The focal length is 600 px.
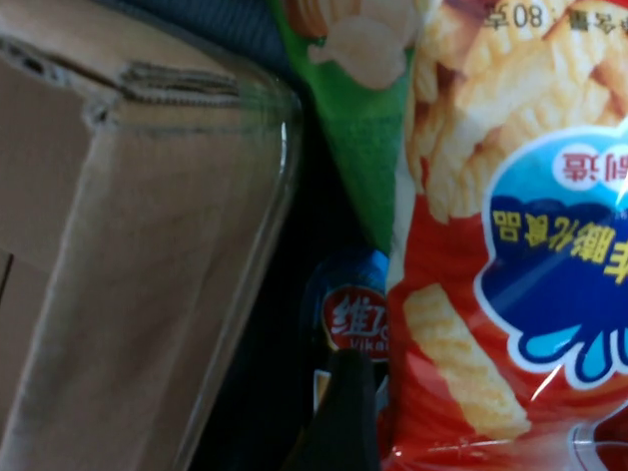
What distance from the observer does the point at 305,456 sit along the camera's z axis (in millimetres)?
76

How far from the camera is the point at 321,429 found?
82 millimetres

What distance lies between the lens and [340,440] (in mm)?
79

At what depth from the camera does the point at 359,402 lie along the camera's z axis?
8.9 cm

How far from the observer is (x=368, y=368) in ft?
0.33
